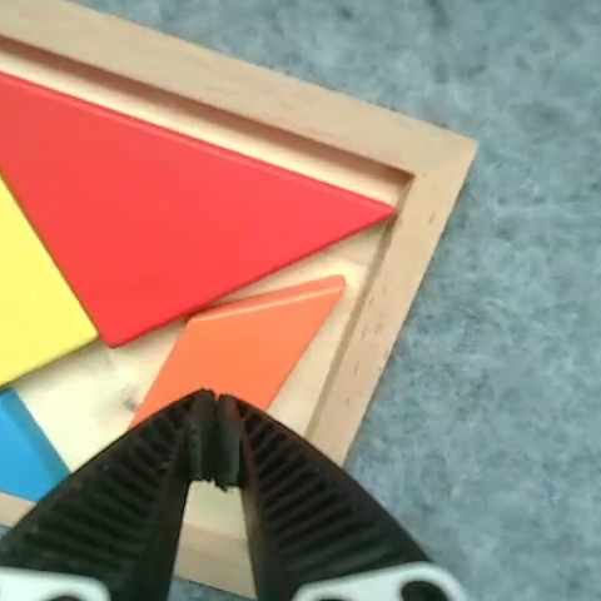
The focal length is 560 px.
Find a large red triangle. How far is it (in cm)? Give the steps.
Position in the image: (157, 219)
Opposite edges: (96, 326), (164, 128)
Apparent size = √((164 − 96)² + (326 − 128)²) = 209 px
Real size ≈ 4.4 cm
Depth = focal length × real size ÷ apparent size = 560 × 4.4 ÷ 209 = 11.8 cm
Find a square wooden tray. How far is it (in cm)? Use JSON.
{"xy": [359, 147], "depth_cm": 11.1}
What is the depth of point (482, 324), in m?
0.128
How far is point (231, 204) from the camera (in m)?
0.114
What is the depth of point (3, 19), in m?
0.107
